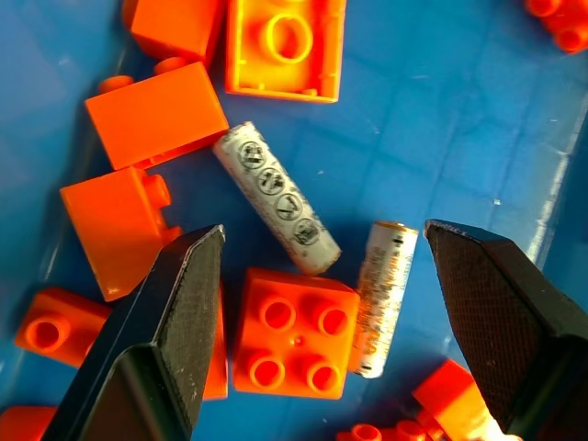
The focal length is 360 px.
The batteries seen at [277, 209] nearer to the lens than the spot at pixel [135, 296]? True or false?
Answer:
false
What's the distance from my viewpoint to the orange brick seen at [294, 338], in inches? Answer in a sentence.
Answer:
The orange brick seen at [294, 338] is at a depth of 4.0 in.
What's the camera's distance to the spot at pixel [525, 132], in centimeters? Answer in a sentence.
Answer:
The depth of the spot at pixel [525, 132] is 13.6 cm.
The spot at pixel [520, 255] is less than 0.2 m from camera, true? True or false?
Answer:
true
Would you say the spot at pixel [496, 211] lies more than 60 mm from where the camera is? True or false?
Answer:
true
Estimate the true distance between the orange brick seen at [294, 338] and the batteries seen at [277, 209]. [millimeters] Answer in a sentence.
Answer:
The actual distance between the orange brick seen at [294, 338] and the batteries seen at [277, 209] is close to 36 mm.
